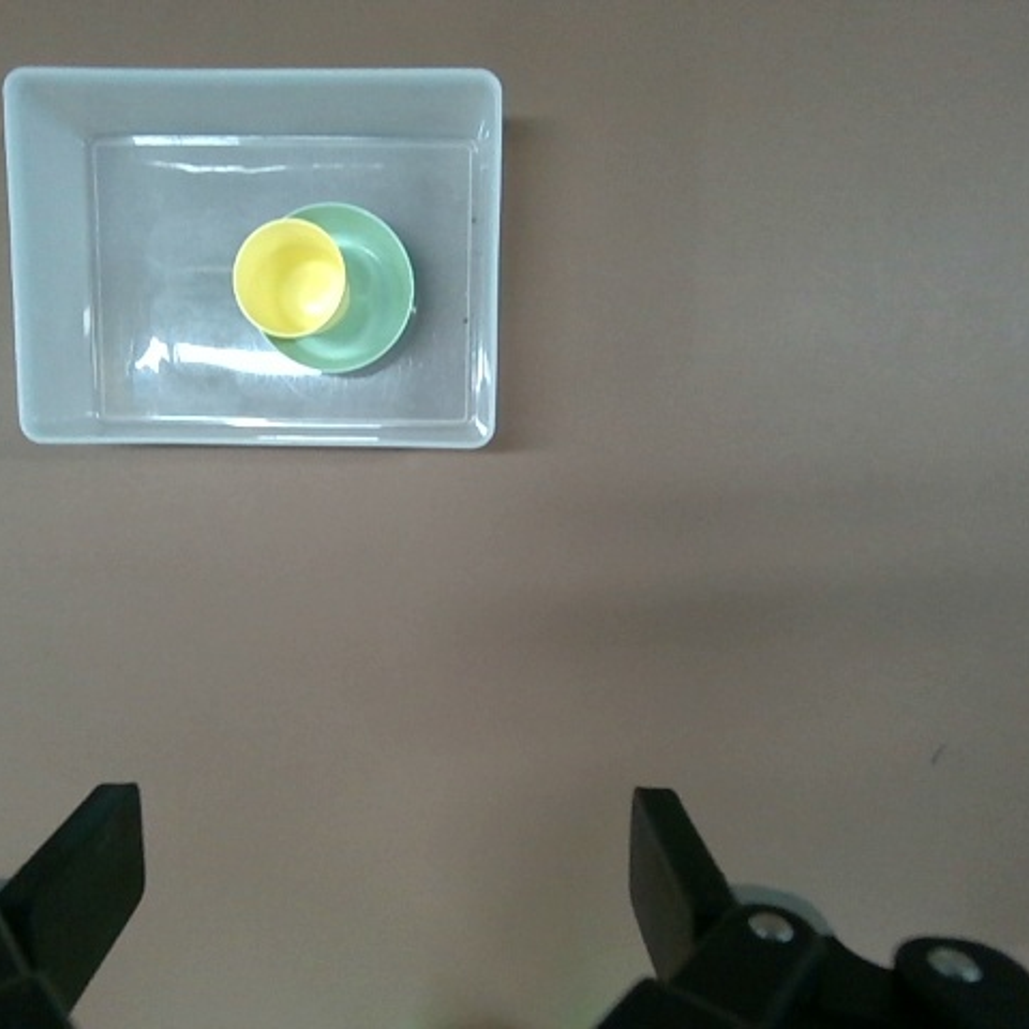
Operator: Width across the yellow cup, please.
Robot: 7 cm
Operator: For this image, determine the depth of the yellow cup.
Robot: 55 cm
